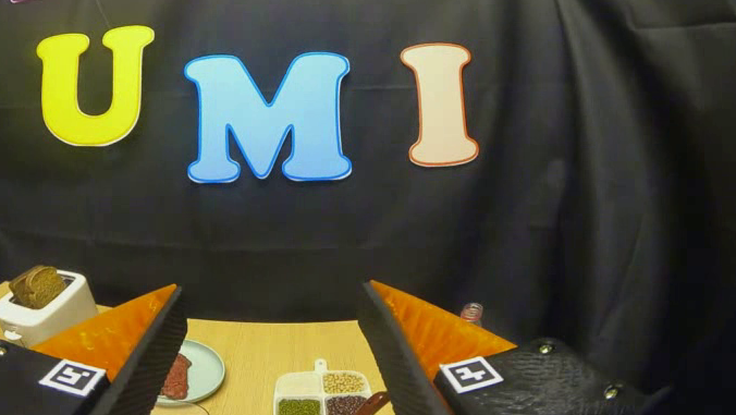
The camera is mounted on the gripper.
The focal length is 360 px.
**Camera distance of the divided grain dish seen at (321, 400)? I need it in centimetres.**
49.5 cm.

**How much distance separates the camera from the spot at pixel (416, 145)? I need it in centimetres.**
74.0 cm.

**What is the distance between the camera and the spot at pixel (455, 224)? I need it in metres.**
0.802 m.

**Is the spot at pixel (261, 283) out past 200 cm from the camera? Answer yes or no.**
No.

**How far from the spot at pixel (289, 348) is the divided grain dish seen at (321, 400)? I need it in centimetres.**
17.0 cm.

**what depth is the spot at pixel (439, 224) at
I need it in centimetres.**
79.3 cm.

